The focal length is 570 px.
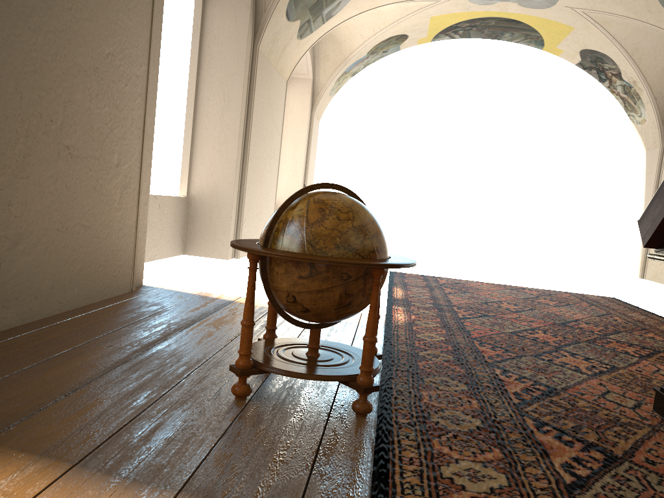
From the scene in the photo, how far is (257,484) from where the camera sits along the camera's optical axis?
8.58 ft

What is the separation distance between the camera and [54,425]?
3001 millimetres

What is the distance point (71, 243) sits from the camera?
552 cm

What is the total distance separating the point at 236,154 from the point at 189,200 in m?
1.31

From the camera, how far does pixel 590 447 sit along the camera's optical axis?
3445mm

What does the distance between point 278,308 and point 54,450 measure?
1.55 metres

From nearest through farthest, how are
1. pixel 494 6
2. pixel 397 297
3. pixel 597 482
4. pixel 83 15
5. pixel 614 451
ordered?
1. pixel 597 482
2. pixel 614 451
3. pixel 83 15
4. pixel 397 297
5. pixel 494 6

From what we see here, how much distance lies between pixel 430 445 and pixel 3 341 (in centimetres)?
330

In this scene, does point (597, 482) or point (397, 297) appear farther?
point (397, 297)

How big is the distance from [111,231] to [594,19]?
1508cm

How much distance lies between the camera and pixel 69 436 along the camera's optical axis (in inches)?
114

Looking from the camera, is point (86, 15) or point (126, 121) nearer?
point (86, 15)

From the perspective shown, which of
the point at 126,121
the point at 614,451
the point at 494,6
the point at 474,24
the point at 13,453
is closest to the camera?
the point at 13,453

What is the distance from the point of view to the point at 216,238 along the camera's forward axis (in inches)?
443

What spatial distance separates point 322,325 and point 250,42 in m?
8.57

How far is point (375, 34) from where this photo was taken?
17.5 meters

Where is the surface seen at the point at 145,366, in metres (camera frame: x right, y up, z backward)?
(-1.34, -0.76, -4.14)

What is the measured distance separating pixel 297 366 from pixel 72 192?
3108mm

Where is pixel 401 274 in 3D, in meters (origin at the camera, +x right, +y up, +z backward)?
(1.43, -0.29, -11.80)

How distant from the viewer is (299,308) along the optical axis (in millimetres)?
3700

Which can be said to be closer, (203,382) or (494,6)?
(203,382)

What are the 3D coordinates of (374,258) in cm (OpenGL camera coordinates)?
(27, 1, -366)

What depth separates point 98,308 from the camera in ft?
19.1
